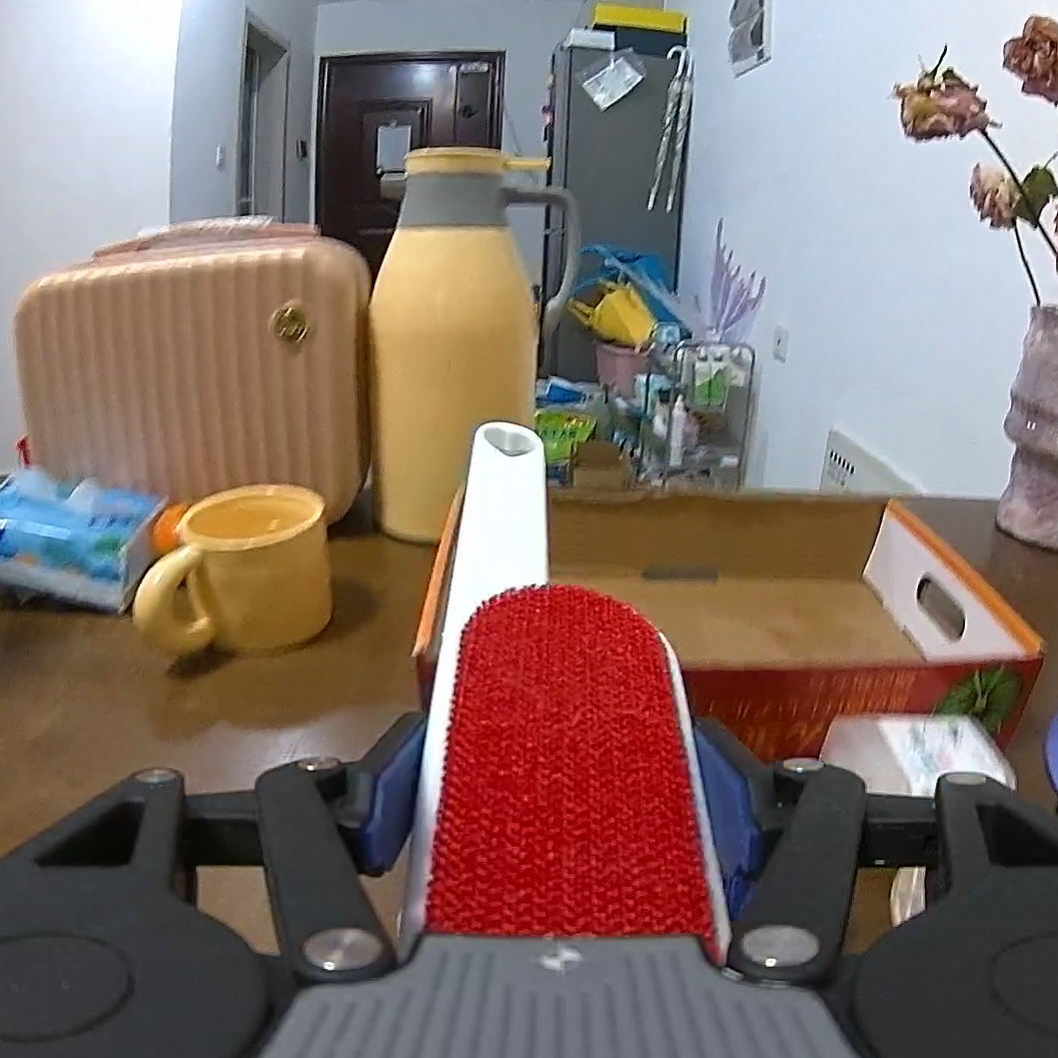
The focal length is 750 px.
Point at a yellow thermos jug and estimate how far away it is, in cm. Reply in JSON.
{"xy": [453, 351], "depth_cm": 55.1}
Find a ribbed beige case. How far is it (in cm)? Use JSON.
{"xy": [188, 381], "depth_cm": 52.4}
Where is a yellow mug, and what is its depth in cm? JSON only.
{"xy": [248, 572], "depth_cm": 41.8}
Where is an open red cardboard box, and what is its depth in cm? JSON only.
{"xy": [779, 597], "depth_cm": 54.2}
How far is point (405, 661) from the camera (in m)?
0.45
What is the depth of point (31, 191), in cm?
210.9
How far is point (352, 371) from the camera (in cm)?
55.4
